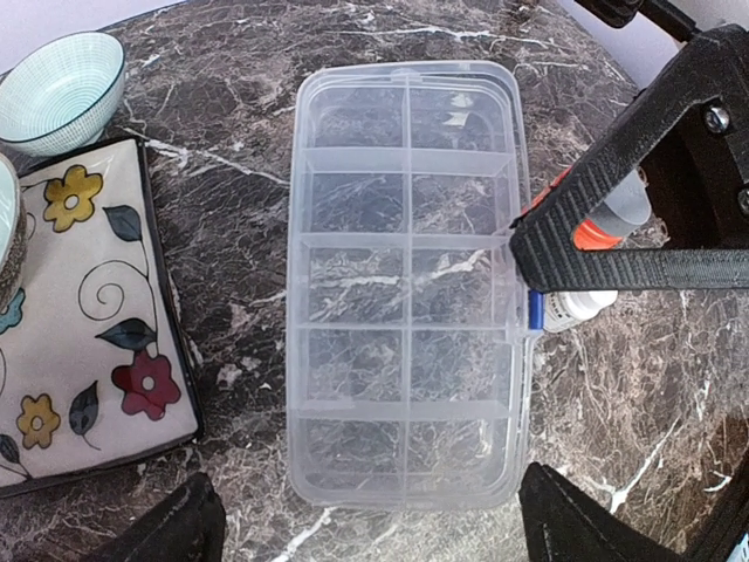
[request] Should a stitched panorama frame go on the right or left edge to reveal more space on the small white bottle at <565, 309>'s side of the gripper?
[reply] Right
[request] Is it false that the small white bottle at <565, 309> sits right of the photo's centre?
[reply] No
